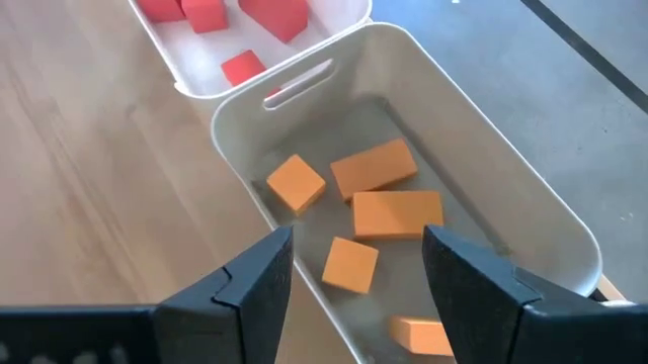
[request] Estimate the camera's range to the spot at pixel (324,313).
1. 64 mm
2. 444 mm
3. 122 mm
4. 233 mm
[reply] 4. 233 mm
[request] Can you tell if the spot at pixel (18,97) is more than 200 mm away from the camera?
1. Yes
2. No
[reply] 1. Yes
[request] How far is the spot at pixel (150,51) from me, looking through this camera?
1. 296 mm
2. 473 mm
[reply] 1. 296 mm
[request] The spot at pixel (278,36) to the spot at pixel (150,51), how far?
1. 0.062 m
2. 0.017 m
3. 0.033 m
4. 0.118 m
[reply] 4. 0.118 m
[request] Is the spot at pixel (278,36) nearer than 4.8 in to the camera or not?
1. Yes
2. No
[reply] 2. No
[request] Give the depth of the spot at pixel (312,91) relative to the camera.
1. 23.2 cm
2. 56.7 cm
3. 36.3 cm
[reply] 1. 23.2 cm
